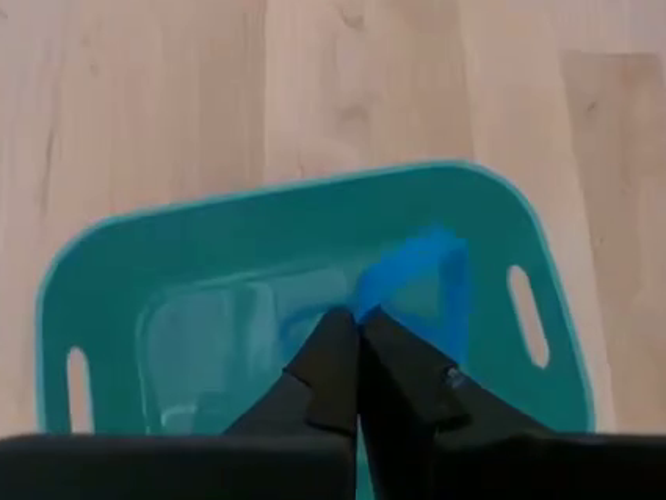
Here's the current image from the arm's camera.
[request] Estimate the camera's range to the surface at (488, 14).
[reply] Approx. 25.0 centimeters.
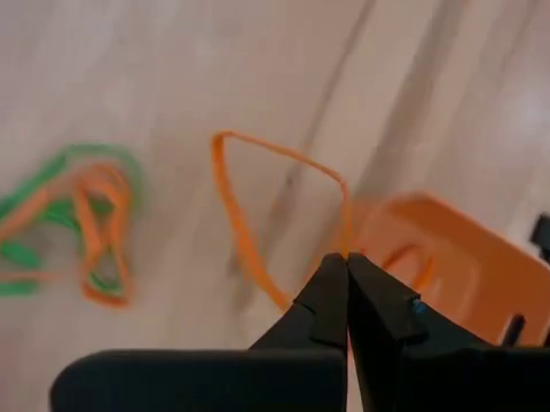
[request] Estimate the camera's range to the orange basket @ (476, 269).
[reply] Approx. 26.7 centimeters.
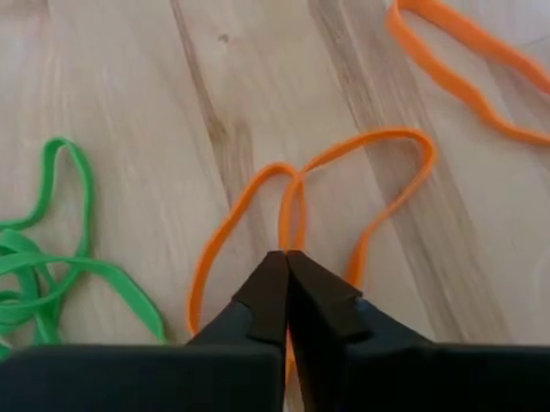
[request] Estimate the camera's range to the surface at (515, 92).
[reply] Approx. 12.2 centimeters.
